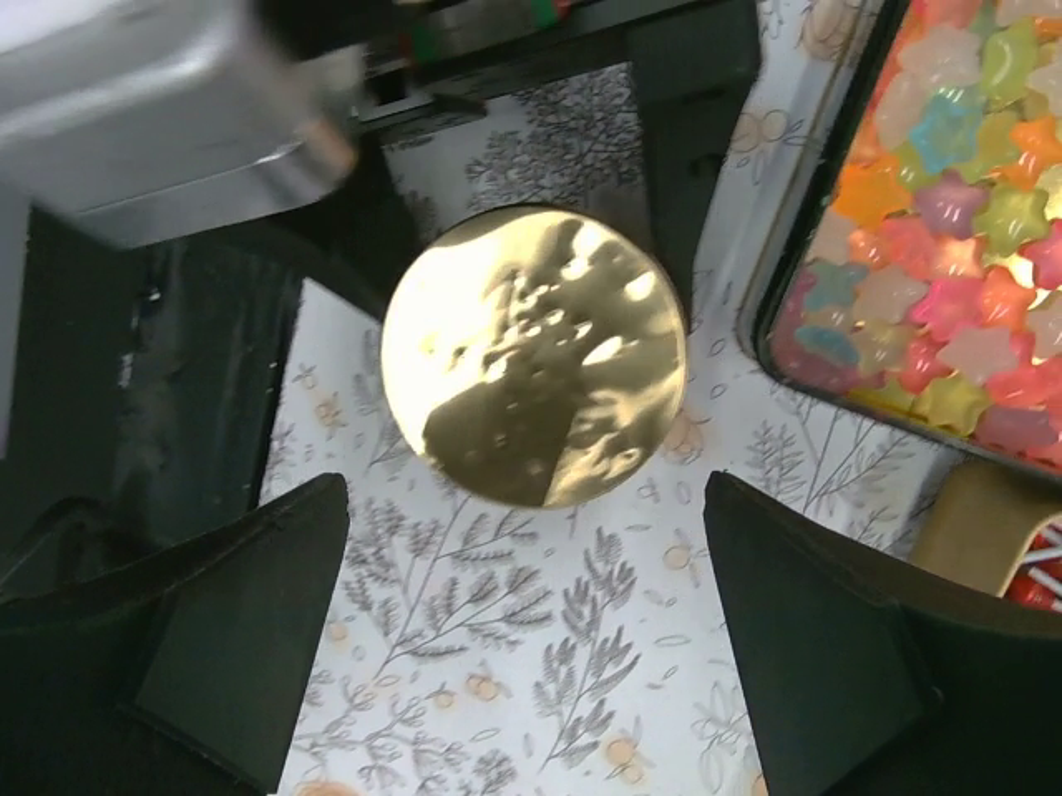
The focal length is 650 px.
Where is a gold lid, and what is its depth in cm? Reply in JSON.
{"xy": [533, 355], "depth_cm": 17.1}
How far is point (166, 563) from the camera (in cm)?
9.2
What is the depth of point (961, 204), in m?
0.197
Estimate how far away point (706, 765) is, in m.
0.261
